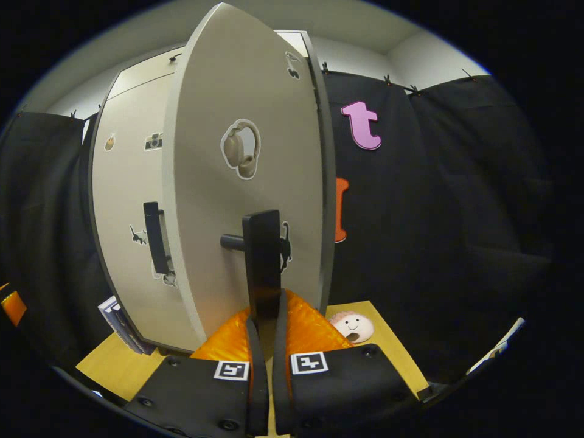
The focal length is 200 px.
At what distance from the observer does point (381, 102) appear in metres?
0.857

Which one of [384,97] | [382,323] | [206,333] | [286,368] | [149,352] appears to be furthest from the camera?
[384,97]

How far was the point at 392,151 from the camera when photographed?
898mm

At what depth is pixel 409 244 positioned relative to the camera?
0.969 m

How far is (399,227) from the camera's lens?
95.4 cm

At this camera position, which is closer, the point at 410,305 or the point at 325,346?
the point at 325,346

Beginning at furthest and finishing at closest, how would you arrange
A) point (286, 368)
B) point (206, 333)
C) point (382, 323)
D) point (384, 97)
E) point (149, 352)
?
point (384, 97) → point (382, 323) → point (149, 352) → point (206, 333) → point (286, 368)

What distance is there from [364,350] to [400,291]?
123.1 centimetres

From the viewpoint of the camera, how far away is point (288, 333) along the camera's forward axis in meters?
0.091

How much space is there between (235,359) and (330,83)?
1224 mm

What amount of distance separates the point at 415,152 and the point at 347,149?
17.92 inches

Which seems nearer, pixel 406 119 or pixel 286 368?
pixel 286 368

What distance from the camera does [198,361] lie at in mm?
56

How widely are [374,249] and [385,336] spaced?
51.4cm

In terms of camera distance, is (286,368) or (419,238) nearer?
(286,368)

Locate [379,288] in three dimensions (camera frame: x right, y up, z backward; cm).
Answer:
(52.8, -44.9, -100.2)

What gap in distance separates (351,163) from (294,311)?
0.911m

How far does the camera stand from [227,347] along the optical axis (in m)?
0.077

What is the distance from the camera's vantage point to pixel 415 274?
994mm

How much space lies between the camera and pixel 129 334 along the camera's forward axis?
0.268 meters

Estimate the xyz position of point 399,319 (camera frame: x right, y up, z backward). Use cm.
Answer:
(78.7, -77.2, -103.4)

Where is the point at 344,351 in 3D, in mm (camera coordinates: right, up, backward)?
(26, -66, -65)

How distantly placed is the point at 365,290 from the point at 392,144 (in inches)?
36.55
